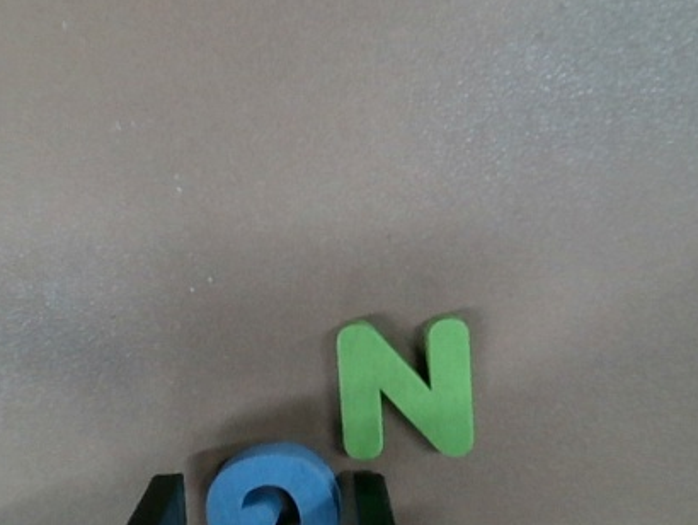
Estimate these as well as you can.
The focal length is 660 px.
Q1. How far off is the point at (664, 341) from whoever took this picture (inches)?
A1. 6.0 in

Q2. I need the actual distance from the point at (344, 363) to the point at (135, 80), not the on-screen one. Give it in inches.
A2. 3.3 in

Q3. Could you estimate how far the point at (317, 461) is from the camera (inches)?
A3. 5.9 in

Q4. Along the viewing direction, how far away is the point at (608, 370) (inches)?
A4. 6.0 in

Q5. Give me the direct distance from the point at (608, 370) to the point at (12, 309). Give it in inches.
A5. 5.7 in

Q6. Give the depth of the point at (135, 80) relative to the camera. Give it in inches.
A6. 6.1 in

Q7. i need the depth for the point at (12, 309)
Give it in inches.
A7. 6.3 in

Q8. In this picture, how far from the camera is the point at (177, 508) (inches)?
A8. 5.8 in

